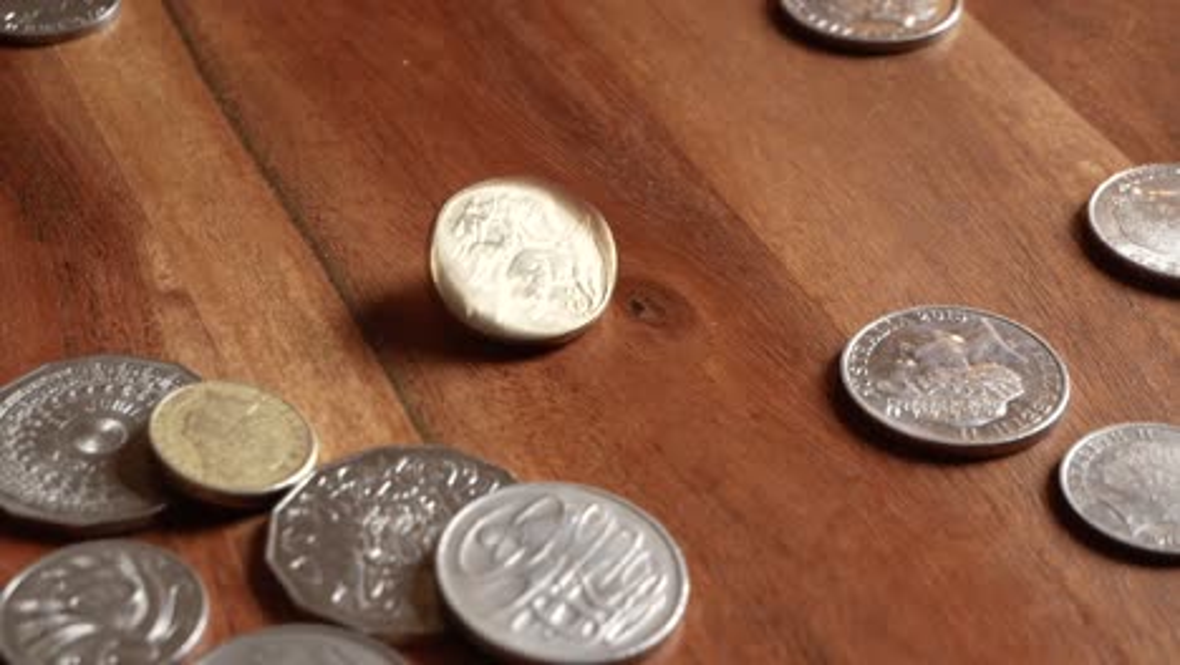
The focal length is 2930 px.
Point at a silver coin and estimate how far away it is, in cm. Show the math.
Pixel: (374, 537)
Endpoints: (296, 603), (470, 457)
Apparent span = √((470 - 296)² + (603 - 457)²) = 227 px
Actual span ≈ 2.7 cm
Distance = focal length × actual span / apparent span = 2930 × 2.7 / 227 = 34.9 cm
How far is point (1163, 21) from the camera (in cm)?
45.1
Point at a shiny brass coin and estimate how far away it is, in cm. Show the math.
Pixel: (523, 260)
Endpoints: (434, 233), (613, 288)
Apparent span = √((613 - 434)² + (288 - 233)²) = 187 px
Actual span ≈ 2.4 cm
Distance = focal length × actual span / apparent span = 2930 × 2.4 / 187 = 37.6 cm
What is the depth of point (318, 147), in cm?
41.1
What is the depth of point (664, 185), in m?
0.407
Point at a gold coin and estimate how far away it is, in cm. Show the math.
Pixel: (230, 442)
Endpoints: (150, 424), (313, 459)
Apparent span = √((313 - 150)² + (459 - 424)²) = 167 px
Actual span ≈ 2.0 cm
Distance = focal length × actual span / apparent span = 2930 × 2.0 / 167 = 35.1 cm
